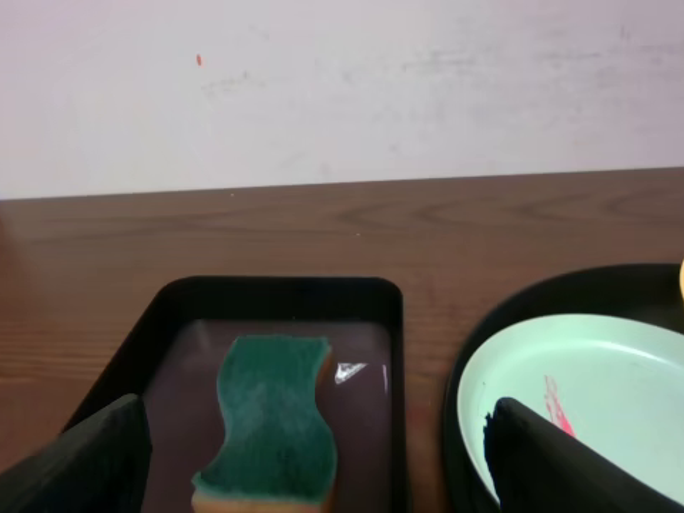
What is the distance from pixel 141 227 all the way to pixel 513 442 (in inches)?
21.22

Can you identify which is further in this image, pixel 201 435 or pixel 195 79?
pixel 195 79

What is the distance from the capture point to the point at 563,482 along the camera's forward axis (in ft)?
0.227

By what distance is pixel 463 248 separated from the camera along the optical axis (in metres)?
0.458

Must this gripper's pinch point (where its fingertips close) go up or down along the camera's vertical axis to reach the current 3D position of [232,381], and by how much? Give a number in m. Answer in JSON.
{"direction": "down", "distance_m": 0.045}

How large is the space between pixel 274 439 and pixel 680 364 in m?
0.259

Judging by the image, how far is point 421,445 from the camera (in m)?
0.275

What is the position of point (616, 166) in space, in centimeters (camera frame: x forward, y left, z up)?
(59.5, -34.3, 11.4)

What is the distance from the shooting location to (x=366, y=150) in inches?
23.03

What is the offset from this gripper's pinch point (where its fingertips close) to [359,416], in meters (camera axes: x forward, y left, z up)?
(0.196, -0.017, -0.067)

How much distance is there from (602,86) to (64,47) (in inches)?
24.90

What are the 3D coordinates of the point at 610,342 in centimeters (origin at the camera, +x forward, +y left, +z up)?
(32.1, -18.2, -5.8)

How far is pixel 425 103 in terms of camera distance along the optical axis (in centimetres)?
55.3

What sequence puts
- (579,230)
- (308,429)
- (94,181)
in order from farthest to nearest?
1. (94,181)
2. (579,230)
3. (308,429)

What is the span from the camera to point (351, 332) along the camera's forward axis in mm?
358

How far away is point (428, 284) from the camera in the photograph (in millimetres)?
411

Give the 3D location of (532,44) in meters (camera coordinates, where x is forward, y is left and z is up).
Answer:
(0.519, -0.209, 0.234)

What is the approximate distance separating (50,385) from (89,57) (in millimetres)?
403

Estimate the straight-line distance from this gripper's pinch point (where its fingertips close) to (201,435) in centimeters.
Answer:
22.1

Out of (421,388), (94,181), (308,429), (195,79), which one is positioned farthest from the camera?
(94,181)

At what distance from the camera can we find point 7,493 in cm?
5.6

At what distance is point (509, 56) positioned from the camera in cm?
52.6

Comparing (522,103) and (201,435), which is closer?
(201,435)

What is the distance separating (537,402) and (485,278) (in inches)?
5.67

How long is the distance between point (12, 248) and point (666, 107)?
0.787 meters

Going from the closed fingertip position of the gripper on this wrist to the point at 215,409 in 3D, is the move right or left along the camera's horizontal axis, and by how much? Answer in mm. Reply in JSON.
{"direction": "left", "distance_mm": 78}

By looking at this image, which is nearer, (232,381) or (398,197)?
(232,381)
